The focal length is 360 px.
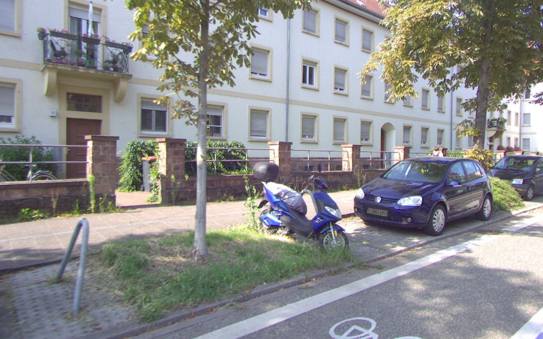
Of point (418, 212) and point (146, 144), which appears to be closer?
point (418, 212)

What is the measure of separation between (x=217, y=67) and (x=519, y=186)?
1066cm

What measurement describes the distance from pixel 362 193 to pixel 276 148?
3.92 meters

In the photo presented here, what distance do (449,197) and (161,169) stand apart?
257 inches

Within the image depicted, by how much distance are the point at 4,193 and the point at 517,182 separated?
14.7 m

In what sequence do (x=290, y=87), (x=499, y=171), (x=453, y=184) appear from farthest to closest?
(x=290, y=87) > (x=499, y=171) > (x=453, y=184)

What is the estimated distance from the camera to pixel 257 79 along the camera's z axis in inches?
699

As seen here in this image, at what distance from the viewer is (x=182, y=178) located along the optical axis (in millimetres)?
8927

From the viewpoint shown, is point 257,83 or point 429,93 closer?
point 257,83

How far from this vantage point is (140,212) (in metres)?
7.72

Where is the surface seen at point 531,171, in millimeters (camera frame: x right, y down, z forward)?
(9152, 62, 12722)

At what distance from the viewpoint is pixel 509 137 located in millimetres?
41136

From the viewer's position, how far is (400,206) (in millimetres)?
6980

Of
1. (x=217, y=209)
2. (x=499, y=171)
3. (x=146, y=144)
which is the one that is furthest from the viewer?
(x=499, y=171)

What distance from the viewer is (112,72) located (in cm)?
1250

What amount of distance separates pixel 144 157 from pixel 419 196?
7963 millimetres

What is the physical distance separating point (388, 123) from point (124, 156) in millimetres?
19851

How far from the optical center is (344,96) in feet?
72.6

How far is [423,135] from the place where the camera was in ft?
94.7

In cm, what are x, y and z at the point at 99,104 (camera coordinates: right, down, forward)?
(-648, -237, 1332)

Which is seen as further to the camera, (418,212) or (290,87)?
(290,87)

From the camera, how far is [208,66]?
16.5 ft

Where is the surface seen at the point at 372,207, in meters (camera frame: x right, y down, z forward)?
(2.05, 0.74, 7.34)
